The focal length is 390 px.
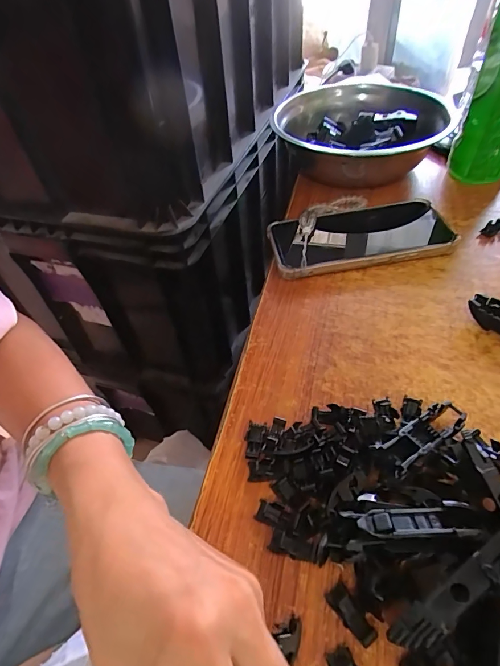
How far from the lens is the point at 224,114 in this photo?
1.524 ft

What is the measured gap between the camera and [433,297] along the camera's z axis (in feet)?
1.081

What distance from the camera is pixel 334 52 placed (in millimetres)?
1065

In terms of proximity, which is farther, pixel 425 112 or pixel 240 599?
pixel 425 112

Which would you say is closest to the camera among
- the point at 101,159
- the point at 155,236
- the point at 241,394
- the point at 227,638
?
the point at 227,638

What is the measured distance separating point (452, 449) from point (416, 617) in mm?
93

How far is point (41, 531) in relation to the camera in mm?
337

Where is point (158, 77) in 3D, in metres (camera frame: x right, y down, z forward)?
(-0.075, -0.211, 0.323)

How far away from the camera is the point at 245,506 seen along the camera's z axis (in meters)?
0.231

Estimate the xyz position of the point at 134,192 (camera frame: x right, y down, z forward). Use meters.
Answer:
(-0.114, -0.139, 0.389)

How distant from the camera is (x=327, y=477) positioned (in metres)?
0.227

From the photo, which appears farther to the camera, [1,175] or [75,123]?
[1,175]

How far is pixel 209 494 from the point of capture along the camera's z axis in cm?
23.7

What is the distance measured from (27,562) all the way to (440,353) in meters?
0.372

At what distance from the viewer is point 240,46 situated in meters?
0.466

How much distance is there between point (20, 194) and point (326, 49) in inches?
42.08

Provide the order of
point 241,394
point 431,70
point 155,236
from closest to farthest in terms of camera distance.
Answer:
point 241,394 → point 155,236 → point 431,70

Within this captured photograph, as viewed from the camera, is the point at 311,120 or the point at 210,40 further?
the point at 311,120

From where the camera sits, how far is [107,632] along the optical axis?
14.7cm

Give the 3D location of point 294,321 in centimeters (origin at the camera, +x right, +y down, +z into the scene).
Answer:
(3.7, -0.9, 32.7)

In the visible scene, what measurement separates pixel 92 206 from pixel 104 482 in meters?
0.312

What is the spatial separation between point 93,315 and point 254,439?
434 millimetres

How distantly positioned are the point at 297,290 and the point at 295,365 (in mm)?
83
